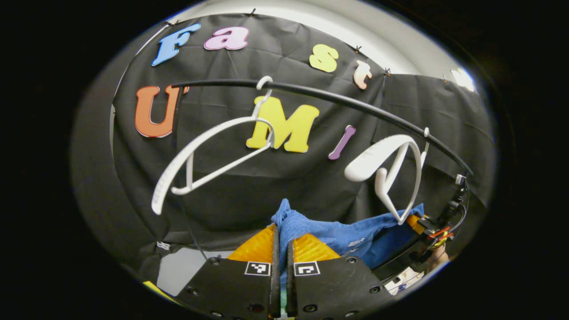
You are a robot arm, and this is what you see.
Estimate the true distance between the point at (216, 252) and the point at (338, 176). Answer: 114.5 centimeters
Estimate the true distance between the black rail at pixel (338, 100) and the point at (162, 140). Answer: 70.6 centimeters
Estimate the true distance between the point at (269, 132) and the point at (223, 210). Answer: 55.1 centimeters
Estimate the true distance between the point at (254, 157) and the point at (330, 110). Answer: 47.5 centimeters
